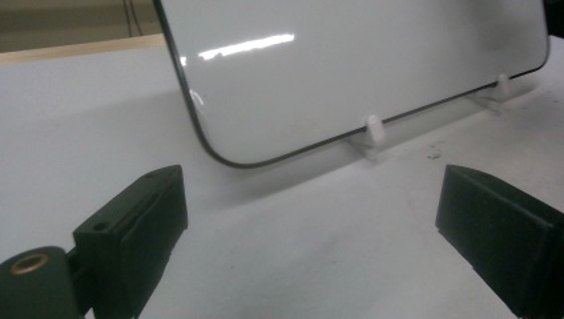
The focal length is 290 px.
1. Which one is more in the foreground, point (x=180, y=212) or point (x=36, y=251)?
point (x=36, y=251)
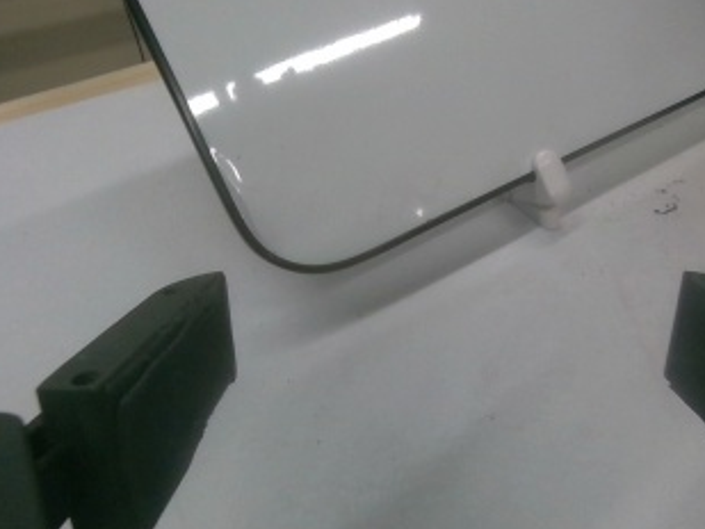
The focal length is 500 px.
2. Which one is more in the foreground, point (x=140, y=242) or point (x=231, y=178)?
point (x=231, y=178)
